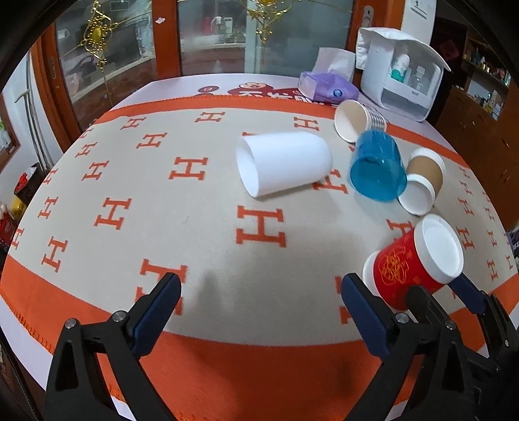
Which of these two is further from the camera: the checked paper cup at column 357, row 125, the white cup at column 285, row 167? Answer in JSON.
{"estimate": "checked paper cup"}
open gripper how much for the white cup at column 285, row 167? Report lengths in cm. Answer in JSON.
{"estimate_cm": 5.9}
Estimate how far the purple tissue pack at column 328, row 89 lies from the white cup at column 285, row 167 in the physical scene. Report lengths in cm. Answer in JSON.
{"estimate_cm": 36.3}
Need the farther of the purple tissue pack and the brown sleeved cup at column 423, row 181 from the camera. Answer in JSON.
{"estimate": "purple tissue pack"}
